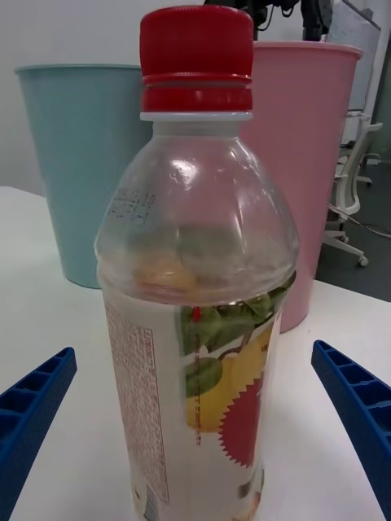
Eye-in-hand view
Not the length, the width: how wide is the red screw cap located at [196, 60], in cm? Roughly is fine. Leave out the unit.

3

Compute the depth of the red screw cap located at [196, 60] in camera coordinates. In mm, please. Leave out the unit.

75

